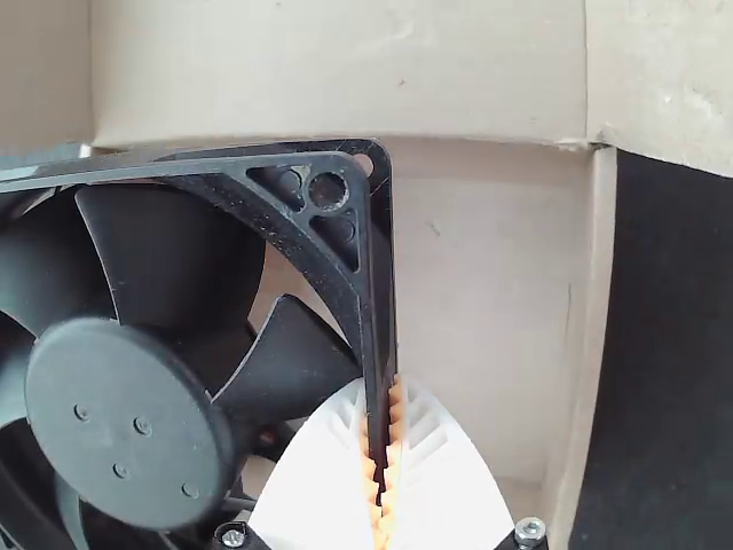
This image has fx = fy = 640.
z offset the surface at (x=428, y=65) from the surface at (x=351, y=440) = 3.1 centimetres.
lens-to-surface at (x=549, y=337) distance = 24.6 centimetres.
the surface at (x=480, y=500) or the surface at (x=521, y=72) farther away = The surface at (x=521, y=72).
depth of the surface at (x=346, y=70) = 16.6 centimetres.
the surface at (x=143, y=75) range from camera = 18.3 centimetres.
